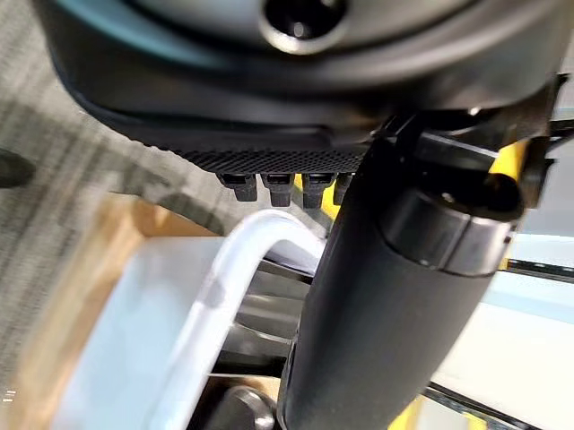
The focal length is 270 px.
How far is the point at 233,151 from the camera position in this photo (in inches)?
2.99

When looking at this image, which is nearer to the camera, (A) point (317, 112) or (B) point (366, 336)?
(A) point (317, 112)

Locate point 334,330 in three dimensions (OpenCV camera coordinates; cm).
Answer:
(1.0, 3.2, 8.5)

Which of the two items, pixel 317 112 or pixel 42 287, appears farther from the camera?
pixel 42 287

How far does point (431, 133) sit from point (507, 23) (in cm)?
2.2

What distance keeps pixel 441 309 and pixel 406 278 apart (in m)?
0.013

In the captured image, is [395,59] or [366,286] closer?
[395,59]

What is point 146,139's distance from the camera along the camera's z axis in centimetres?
6.8

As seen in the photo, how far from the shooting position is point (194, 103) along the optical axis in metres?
0.055

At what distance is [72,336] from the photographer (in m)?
0.412

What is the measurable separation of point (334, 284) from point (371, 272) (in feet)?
0.048

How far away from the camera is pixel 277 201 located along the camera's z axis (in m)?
0.206

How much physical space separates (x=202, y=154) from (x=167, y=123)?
24mm

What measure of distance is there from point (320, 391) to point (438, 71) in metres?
0.102

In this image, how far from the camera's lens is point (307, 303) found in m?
0.099

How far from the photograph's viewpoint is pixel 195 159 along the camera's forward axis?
3.49 inches

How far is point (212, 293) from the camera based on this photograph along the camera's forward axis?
254 mm

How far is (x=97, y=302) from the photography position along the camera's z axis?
42.7cm

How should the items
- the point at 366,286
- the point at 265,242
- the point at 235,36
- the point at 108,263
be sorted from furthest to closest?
the point at 108,263 → the point at 265,242 → the point at 366,286 → the point at 235,36

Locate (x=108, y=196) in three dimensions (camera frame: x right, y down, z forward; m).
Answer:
(-0.370, -0.059, 0.526)

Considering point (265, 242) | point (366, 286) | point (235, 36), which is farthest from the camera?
point (265, 242)

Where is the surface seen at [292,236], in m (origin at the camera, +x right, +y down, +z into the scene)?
(-0.009, 0.010, 0.296)

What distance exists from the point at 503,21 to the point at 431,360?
81mm
